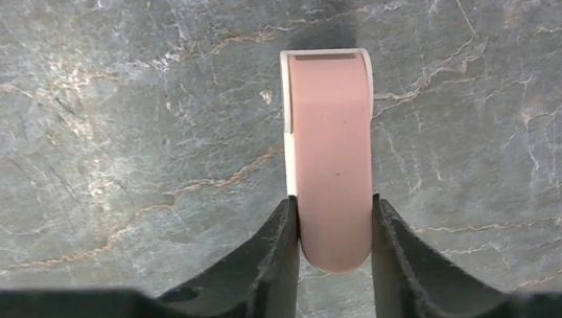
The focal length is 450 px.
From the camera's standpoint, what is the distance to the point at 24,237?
0.571 ft

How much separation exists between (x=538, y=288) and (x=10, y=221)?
0.717 feet

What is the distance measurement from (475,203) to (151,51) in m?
0.14

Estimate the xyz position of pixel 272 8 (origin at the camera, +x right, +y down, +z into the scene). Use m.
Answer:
(-0.002, -0.049, 0.148)

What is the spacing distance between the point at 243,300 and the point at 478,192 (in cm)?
13.8

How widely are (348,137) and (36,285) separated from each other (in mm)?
134

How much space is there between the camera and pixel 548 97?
16.3cm

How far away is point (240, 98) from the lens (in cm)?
15.9

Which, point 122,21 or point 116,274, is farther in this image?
point 116,274

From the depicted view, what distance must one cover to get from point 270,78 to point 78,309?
0.13 meters

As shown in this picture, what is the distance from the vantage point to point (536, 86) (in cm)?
16.1

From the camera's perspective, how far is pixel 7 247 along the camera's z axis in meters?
0.17

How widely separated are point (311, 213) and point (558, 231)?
5.01 inches

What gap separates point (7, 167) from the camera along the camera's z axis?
164 mm

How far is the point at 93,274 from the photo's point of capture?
18.1 cm

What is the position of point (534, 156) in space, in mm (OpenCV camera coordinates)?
(103, -1, 171)

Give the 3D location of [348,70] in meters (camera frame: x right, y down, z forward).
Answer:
(0.020, -0.025, 0.129)

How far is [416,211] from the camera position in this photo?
17.8cm

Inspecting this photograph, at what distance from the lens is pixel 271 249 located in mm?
100

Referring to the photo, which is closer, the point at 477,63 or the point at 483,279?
the point at 477,63

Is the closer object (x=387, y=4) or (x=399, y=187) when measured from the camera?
(x=387, y=4)
